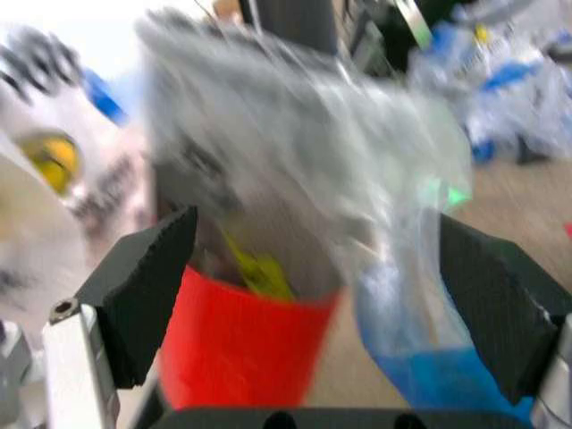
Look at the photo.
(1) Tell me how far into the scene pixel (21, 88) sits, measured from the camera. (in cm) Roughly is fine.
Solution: Looks like 33 cm.
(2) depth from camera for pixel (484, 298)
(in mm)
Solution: It's about 92 mm away.
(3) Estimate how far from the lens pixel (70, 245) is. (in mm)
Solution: About 290 mm from the camera.
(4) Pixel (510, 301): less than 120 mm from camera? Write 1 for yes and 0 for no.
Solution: 1
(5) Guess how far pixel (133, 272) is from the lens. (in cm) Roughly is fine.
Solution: Roughly 8 cm from the viewpoint.
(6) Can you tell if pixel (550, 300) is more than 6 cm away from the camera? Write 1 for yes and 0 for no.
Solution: 1
